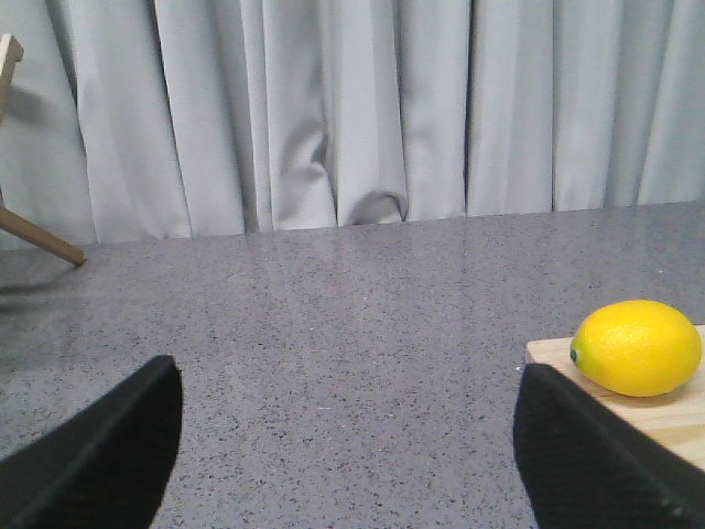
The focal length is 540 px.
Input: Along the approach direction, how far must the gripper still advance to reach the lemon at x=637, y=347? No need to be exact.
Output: 21cm
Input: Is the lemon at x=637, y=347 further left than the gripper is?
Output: No
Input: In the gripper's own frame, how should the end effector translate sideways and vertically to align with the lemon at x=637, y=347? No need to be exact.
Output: 19cm right; 12cm down
